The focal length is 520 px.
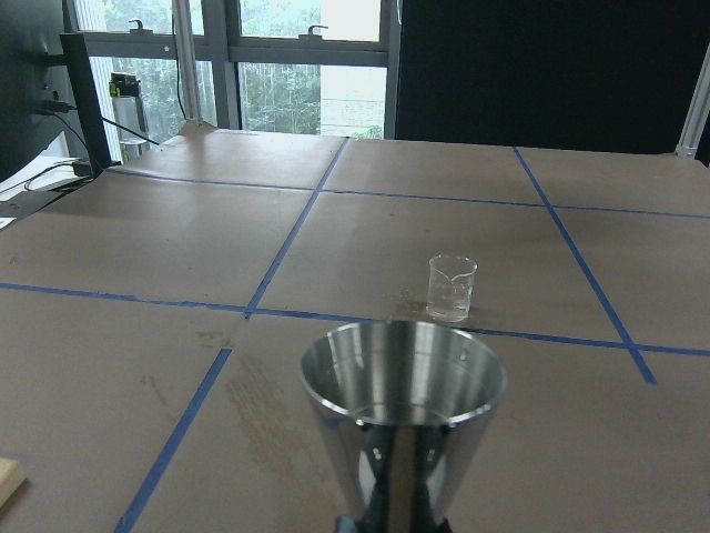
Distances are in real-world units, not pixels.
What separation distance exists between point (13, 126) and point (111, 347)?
55.2 centimetres

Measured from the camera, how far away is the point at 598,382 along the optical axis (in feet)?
1.545

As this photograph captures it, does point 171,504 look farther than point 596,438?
No

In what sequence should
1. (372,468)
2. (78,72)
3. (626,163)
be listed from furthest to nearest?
(626,163), (78,72), (372,468)

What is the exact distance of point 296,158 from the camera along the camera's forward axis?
108.4 centimetres

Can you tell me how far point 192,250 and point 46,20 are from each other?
60.7 cm

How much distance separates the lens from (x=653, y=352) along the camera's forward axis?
1.683 ft

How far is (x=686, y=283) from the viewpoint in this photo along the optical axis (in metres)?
0.641

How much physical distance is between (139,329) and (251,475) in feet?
0.754

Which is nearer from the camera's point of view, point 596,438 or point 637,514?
point 637,514

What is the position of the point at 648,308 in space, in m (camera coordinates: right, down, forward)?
(0.334, 0.044, 0.588)

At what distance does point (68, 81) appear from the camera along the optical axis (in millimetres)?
1010

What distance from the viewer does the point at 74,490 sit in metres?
0.353

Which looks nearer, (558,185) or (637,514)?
(637,514)

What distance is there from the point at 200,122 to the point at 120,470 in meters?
1.034

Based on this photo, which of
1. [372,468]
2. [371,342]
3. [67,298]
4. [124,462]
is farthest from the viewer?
[67,298]

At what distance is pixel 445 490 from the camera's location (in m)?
0.203

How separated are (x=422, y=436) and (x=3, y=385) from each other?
1.371 feet

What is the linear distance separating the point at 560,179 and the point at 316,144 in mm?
531

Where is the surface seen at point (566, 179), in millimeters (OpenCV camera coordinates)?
(411, -176, 1007)

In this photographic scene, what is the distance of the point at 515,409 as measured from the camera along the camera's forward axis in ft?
1.434

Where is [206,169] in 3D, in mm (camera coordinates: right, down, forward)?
(-287, -193, 995)

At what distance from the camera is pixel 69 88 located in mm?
1012
